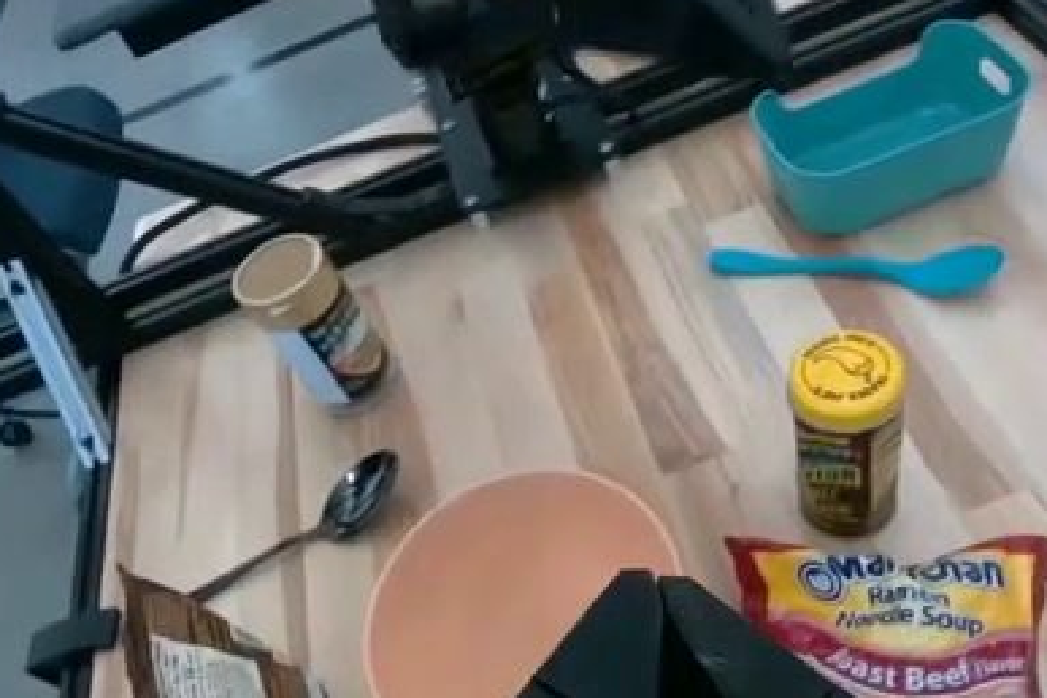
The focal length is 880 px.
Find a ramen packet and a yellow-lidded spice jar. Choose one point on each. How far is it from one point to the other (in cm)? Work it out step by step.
Ramen packet: pixel (915, 634), depth ~ 35.4 cm
Yellow-lidded spice jar: pixel (850, 371), depth ~ 37.5 cm
Gap in the image plane ~ 11.0 cm
Depth gap = 37.5 - 35.4 = 2.1 cm
Distance = sqrt(gap in the image plane**2 + depth gap**2) = sqrt(11.0**2 + 2.1**2) = 11.2 cm
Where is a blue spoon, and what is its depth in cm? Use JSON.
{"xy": [950, 271], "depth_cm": 52.1}
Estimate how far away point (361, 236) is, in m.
0.672
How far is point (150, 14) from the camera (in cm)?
94.6
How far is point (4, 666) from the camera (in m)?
1.627
